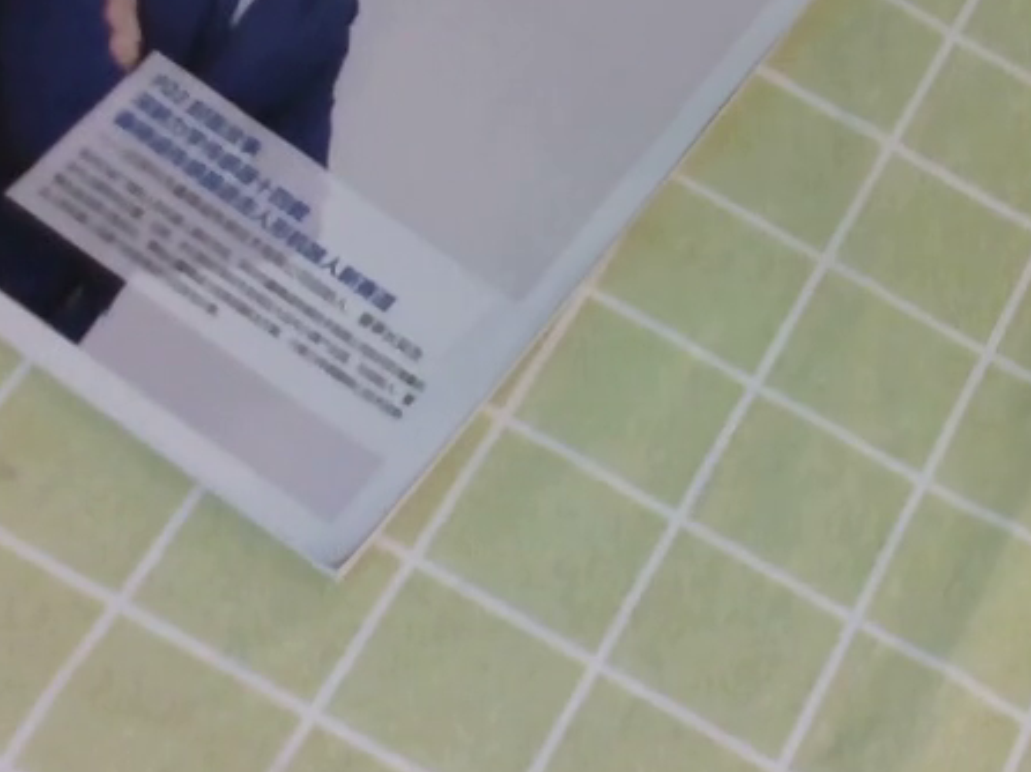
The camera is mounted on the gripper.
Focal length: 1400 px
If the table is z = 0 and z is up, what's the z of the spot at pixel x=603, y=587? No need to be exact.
around 0 centimeters
